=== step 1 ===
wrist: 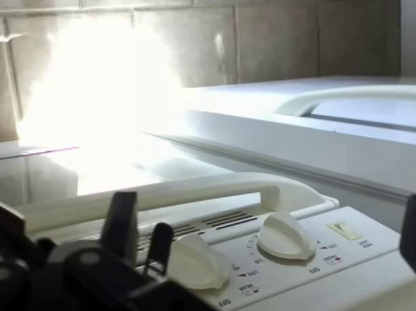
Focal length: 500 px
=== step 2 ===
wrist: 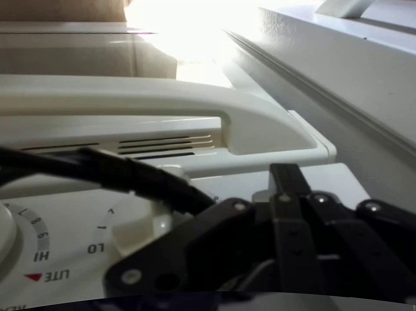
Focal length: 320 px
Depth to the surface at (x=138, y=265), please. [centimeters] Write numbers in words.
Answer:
Nine centimetres
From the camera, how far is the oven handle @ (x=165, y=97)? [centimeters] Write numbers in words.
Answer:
Nineteen centimetres
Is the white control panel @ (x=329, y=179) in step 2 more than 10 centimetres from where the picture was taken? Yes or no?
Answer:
Yes
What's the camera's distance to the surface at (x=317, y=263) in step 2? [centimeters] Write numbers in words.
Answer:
Eight centimetres
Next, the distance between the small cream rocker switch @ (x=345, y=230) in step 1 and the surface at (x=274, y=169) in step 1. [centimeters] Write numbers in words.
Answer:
Twenty-two centimetres
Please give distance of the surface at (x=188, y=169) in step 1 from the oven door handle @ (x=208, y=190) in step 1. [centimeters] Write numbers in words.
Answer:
Forty centimetres
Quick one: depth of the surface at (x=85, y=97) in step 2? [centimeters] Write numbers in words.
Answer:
Eighteen centimetres
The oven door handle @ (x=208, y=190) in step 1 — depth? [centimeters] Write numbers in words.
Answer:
Forty-six centimetres
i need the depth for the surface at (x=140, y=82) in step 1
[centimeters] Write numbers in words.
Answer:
One hundred twenty-seven centimetres
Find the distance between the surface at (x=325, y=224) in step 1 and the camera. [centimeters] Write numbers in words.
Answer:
Forty-eight centimetres
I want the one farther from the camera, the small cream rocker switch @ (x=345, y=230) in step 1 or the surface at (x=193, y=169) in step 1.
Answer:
The surface at (x=193, y=169) in step 1
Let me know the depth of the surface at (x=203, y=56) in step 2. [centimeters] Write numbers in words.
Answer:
Eighty-three centimetres
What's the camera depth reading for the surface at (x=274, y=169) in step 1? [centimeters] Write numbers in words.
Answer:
Sixty-eight centimetres
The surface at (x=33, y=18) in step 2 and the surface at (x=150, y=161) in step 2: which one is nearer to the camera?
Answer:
The surface at (x=150, y=161) in step 2
